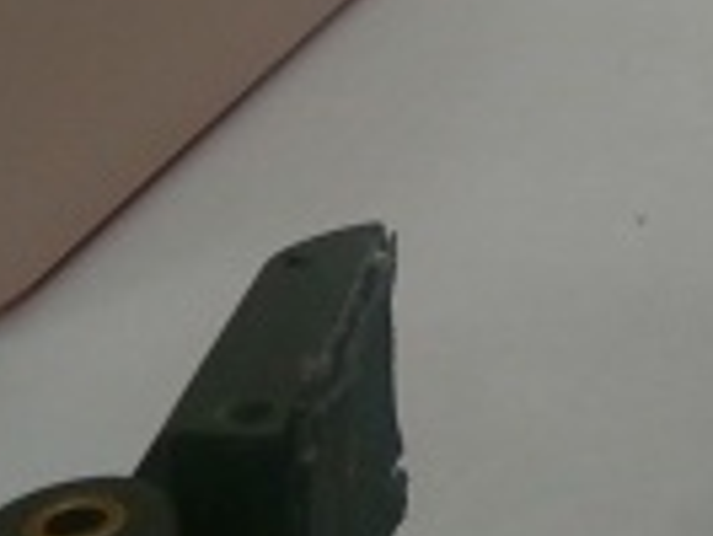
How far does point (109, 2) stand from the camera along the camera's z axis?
0.18 metres

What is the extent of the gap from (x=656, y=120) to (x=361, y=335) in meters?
0.12

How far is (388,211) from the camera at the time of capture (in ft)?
0.63

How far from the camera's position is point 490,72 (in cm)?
21.2

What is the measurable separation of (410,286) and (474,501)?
0.04m

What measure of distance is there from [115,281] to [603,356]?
7.9 centimetres

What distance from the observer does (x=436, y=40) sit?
0.22 metres

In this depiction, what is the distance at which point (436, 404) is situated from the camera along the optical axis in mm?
163

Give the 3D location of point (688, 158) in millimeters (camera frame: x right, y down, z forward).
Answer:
(55, -18, 188)

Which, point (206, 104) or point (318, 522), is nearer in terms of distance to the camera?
point (318, 522)

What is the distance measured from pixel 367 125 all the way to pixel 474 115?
0.062 ft

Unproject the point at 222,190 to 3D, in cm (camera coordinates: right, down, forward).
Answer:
(-2.2, -1.3, 20.2)

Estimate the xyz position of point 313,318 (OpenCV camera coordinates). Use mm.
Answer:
(-3, 4, 86)

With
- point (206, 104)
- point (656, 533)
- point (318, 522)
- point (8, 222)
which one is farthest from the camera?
point (206, 104)

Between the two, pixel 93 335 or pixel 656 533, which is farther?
pixel 93 335

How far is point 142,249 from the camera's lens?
19.6 centimetres

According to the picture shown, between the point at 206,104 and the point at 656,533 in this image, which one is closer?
the point at 656,533

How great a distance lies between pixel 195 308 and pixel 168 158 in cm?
3.2

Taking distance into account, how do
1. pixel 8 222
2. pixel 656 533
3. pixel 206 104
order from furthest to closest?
pixel 206 104 → pixel 8 222 → pixel 656 533

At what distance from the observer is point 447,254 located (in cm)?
18.3

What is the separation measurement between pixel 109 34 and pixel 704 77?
100mm

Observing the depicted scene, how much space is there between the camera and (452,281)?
17.9cm

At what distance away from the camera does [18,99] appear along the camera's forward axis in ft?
0.57
